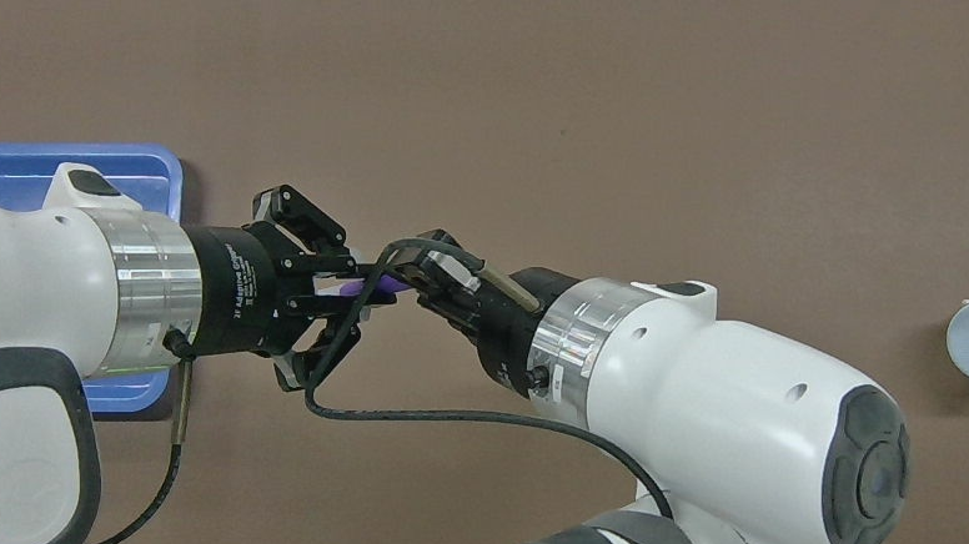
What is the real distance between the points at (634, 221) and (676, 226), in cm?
4.3
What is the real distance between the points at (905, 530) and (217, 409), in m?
0.70
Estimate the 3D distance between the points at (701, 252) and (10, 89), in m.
0.75
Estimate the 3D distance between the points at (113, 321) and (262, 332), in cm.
10.3
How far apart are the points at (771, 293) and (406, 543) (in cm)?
44.7
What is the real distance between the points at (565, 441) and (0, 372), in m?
0.57
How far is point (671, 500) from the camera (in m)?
0.41
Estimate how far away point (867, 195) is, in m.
0.90
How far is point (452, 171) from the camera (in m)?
0.90
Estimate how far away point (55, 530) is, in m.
0.38
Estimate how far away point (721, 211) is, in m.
0.90
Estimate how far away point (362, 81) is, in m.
0.92
